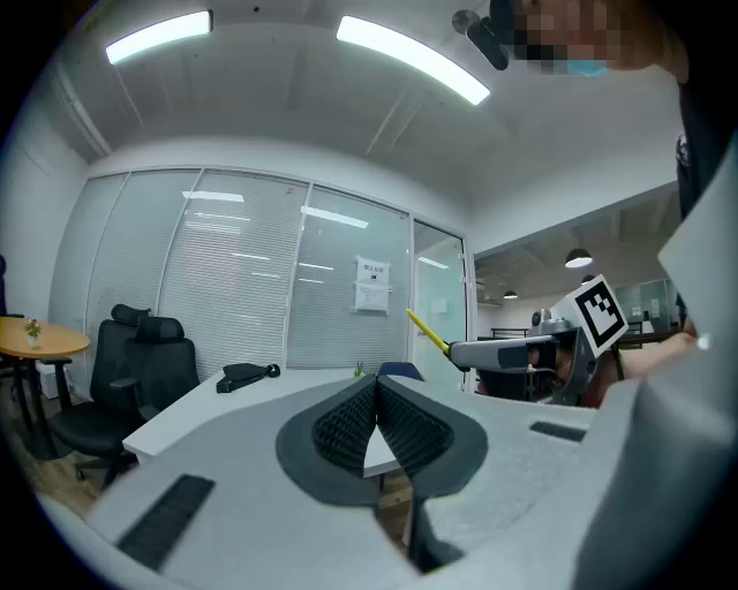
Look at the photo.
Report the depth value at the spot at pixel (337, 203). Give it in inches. It's roughly 58.9 inches from the lens.
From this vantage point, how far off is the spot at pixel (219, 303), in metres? It's about 1.021 metres away.
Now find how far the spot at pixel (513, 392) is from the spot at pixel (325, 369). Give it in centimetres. About 132.3 centimetres.
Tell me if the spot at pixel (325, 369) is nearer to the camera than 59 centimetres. Nope
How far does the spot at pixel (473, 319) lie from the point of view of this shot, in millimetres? 1977 millimetres or so.
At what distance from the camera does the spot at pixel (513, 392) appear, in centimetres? Somewhere near 14.7 centimetres.
